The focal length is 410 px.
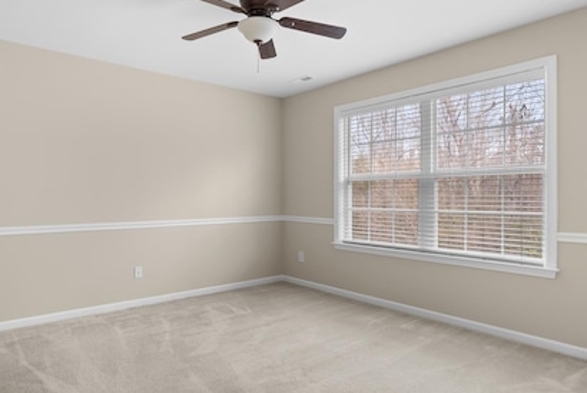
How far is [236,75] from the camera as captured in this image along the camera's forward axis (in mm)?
4463

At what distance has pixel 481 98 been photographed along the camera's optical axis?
3.63 meters

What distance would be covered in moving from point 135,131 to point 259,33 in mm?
2065

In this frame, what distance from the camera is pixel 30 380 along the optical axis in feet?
7.88

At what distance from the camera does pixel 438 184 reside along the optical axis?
3.96 metres

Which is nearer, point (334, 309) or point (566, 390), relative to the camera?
point (566, 390)

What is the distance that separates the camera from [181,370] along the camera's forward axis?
264cm

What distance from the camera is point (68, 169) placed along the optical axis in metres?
3.65

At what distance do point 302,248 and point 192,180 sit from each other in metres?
1.64

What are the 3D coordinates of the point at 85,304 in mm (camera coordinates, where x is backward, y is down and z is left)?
(-3726, 1027, 1983)

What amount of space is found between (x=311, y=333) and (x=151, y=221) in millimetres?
2034

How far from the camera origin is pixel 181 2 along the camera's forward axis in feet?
9.05

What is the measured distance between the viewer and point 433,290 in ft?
12.8

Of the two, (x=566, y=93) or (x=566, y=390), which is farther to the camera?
(x=566, y=93)

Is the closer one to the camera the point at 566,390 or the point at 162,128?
the point at 566,390

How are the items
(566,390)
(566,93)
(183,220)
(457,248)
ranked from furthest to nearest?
(183,220)
(457,248)
(566,93)
(566,390)

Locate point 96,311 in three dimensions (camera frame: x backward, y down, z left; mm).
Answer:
(-3776, 1108, 1897)

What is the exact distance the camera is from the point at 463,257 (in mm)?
3720

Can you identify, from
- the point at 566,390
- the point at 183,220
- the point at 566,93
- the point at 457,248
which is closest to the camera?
the point at 566,390

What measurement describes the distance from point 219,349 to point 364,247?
206 cm

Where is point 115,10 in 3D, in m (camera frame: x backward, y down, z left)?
(-2.85, -1.31, 1.27)

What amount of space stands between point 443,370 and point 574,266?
1.25 metres

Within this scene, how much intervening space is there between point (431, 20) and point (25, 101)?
3392 millimetres
